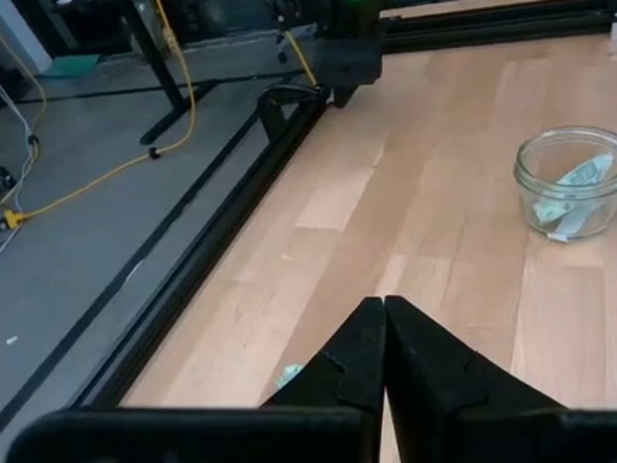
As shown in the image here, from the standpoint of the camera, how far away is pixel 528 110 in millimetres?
426

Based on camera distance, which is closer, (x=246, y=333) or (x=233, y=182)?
(x=246, y=333)

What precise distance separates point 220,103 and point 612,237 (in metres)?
2.970

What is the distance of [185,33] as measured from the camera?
3.757 meters

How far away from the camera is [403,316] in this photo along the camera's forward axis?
0.092 metres

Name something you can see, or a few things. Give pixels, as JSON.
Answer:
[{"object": "small glass cup", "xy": [575, 184]}]

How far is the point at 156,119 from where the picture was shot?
3.160 meters

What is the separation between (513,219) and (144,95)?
369.7cm

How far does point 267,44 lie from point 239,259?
3577 millimetres

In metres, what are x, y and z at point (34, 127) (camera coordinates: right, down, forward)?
(-2.148, -0.815, 3.758)

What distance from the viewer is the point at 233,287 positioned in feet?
1.184

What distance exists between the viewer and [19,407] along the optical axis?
155.9 centimetres

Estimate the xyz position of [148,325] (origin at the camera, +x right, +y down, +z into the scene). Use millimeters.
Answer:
(-114, 67, 334)

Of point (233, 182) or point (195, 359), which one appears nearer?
point (195, 359)

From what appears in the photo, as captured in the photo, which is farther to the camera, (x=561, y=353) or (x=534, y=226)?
(x=534, y=226)

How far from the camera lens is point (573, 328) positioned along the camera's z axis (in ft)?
0.822

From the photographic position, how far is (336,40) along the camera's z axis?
452 mm

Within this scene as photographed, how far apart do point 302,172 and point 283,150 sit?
1.54 inches
